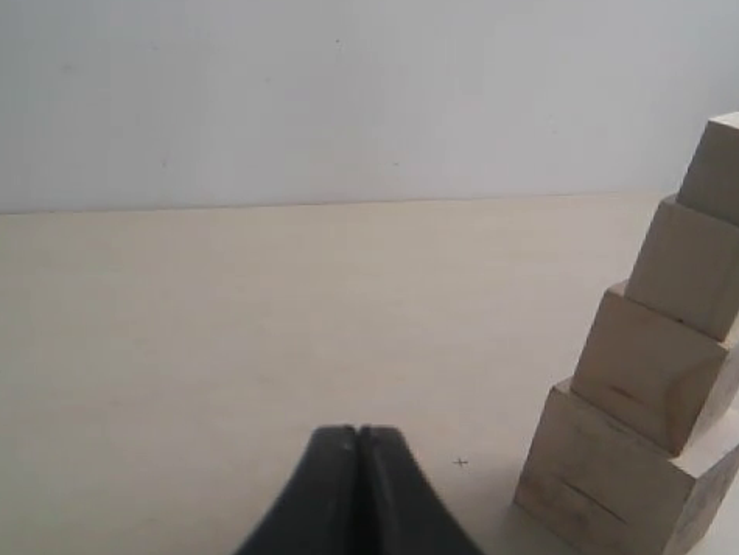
- 52 cm: is the surface at column 602, row 142 farther than that from the camera? (Y/N)
- Y.
- Please tell me whether the surface at column 441, row 314 or the surface at column 436, row 178 is farther from the camera.
- That would be the surface at column 436, row 178.
- Which is the more faraway one, the surface at column 255, row 94 or the surface at column 633, row 376?
- The surface at column 255, row 94.
- How far from the surface at column 602, row 142 is the surface at column 436, row 178?
- ~22.7 cm
- Report the depth value at the surface at column 721, row 428.
- Around 39.8 cm.
- How distant is the surface at column 441, row 314 from the surface at column 633, row 376?
- About 24.1 cm, straight-line.
